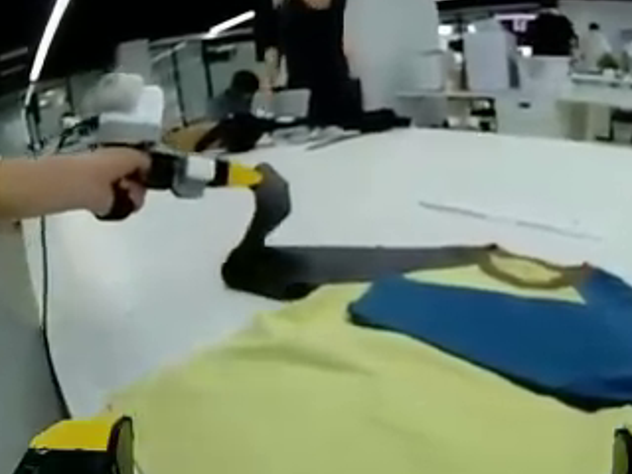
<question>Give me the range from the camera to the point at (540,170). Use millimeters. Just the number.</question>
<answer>726</answer>
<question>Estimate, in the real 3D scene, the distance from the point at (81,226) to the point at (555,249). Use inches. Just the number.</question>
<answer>37.6</answer>
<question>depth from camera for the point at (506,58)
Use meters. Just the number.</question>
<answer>2.238</answer>
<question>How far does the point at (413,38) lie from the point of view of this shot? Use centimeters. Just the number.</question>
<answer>306.5</answer>
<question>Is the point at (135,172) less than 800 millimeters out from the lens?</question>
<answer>Yes.</answer>
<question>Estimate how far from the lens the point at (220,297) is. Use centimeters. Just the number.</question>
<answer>47.9</answer>
